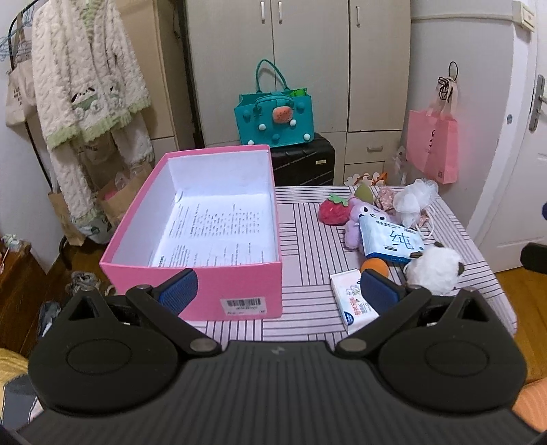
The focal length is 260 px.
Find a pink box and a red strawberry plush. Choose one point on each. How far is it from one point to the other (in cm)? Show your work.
Pink box: at (204, 212), depth ~ 47.4 cm
Red strawberry plush: at (333, 212), depth ~ 42.3 cm
Gap across the image ~ 23.3 cm
Depth gap = 47.4 - 42.3 = 5.1 cm
Total distance = sqrt(gap across the image**2 + depth gap**2) = sqrt(23.3**2 + 5.1**2) = 23.9 cm
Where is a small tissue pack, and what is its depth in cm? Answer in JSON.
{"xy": [388, 241], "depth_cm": 34.5}
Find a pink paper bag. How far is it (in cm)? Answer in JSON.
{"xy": [431, 136], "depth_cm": 90.4}
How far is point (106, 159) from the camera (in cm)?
115.9
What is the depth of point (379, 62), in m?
0.997
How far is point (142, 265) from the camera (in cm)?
33.2
